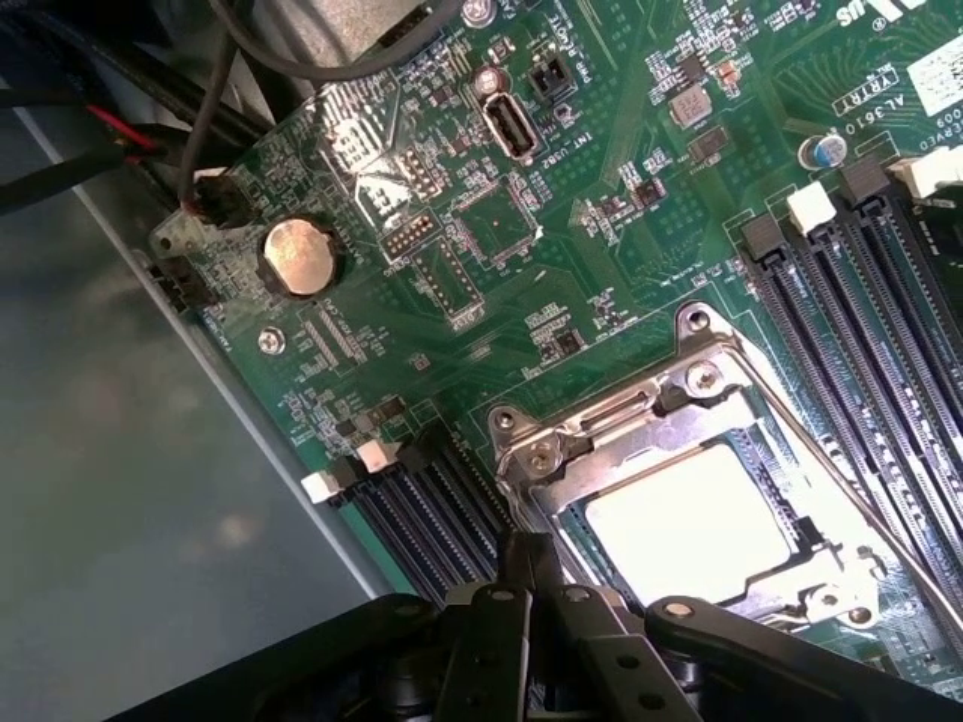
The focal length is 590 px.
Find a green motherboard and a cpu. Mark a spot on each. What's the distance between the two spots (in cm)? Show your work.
Green motherboard: at (602, 181), depth ≈ 14.0 cm
Cpu: at (695, 519), depth ≈ 15.3 cm
Difference in the image plane ≈ 8.8 cm
Depth difference = 15.3 − 14.0 = 1.3 cm
Total distance = √(difference in the image plane² + depth difference²) = √(8.8² + 1.3²) = 8.9 cm
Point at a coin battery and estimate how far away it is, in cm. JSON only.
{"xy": [297, 256], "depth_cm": 15.5}
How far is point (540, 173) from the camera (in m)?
0.14
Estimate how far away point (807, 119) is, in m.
0.13
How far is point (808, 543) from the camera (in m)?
0.15
